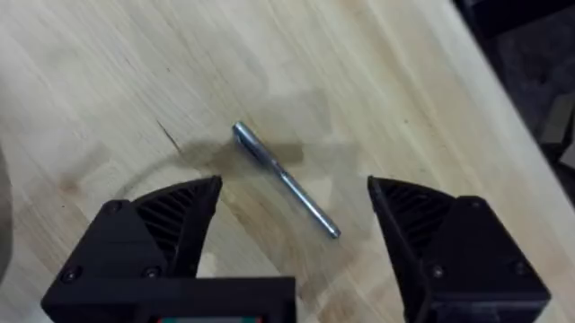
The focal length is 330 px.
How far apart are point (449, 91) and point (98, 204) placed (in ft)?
1.158

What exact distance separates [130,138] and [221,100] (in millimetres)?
81

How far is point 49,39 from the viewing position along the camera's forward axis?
10.16 inches

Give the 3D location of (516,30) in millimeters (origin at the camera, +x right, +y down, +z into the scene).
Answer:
(976, -548, 1425)

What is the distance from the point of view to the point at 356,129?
32.3 centimetres

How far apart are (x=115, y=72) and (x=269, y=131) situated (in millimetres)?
136

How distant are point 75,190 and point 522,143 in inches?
17.81

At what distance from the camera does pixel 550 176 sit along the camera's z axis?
38.5 cm

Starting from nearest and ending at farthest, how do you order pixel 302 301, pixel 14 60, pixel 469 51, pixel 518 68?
pixel 14 60 → pixel 302 301 → pixel 469 51 → pixel 518 68

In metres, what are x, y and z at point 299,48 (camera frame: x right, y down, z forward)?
(0.008, -0.102, 0.308)

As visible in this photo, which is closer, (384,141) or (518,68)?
(384,141)

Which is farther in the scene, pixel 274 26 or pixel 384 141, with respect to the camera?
pixel 384 141

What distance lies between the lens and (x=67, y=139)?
10.29 inches

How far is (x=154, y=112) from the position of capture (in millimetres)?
277

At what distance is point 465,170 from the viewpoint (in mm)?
355

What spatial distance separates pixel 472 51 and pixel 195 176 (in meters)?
0.317

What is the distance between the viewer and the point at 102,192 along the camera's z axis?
0.879 feet

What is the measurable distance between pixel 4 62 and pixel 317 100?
252mm

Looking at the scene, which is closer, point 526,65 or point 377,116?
point 377,116

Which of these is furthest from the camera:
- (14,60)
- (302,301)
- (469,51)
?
(469,51)

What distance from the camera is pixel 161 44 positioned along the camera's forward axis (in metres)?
0.278

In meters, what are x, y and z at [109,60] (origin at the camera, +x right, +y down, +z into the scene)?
(-0.149, -0.079, 0.268)

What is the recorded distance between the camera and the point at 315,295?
1.029 feet
